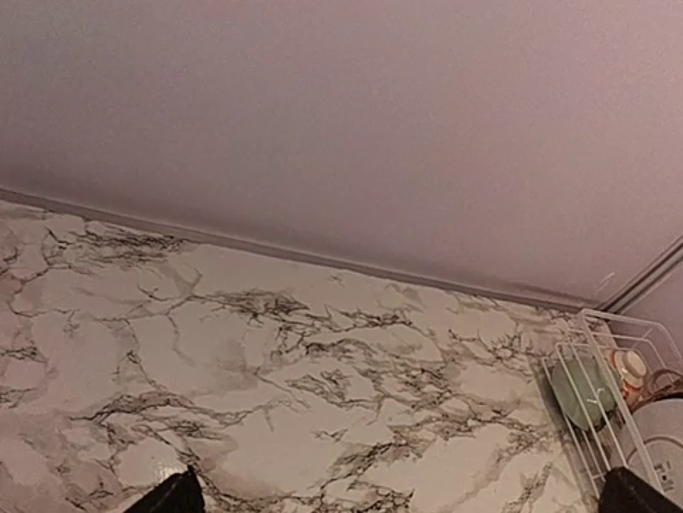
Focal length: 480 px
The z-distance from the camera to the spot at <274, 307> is 501 mm.
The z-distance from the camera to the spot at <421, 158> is 513 mm.
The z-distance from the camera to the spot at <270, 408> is 421 mm.
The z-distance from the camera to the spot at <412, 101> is 455 mm.
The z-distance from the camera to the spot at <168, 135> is 434 mm.
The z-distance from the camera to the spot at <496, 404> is 561 mm.
